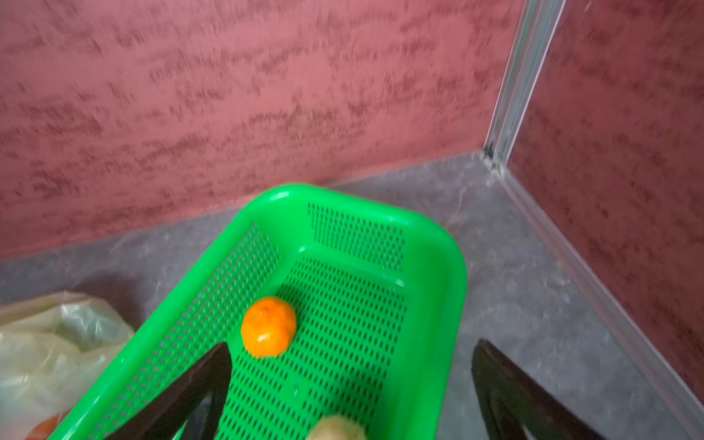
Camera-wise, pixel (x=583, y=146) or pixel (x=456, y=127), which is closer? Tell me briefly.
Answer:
Pixel (x=583, y=146).
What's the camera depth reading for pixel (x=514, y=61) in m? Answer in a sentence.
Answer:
It's about 0.361 m away.
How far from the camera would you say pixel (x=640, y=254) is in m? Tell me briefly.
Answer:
Maybe 0.279 m.
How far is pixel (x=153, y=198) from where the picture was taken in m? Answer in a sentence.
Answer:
It's roughly 0.454 m from the lens.
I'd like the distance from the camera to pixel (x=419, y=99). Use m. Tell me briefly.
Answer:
0.392 m from the camera.
